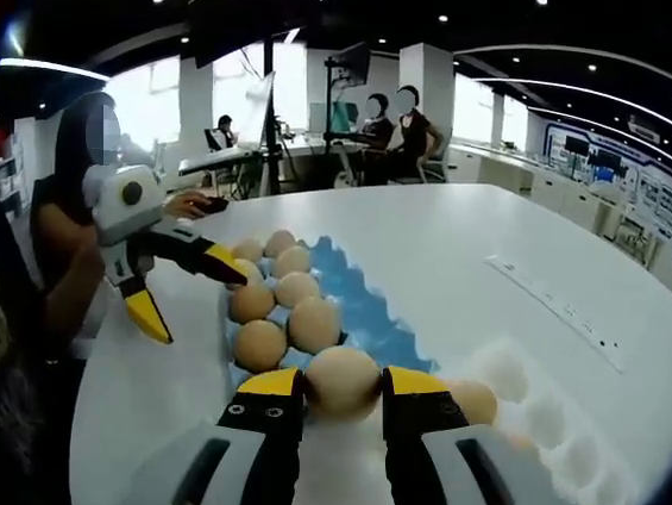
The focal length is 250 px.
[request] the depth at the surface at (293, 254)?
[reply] 0.26 metres, roughly.
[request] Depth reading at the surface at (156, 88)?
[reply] 2.86 metres, roughly.
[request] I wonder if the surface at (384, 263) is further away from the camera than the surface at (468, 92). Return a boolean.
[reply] False
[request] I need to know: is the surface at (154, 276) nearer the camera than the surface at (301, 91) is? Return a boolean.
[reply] True
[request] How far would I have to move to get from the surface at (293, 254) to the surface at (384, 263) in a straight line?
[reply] Looks like 0.15 metres.
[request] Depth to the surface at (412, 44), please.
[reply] Depth: 3.04 metres.
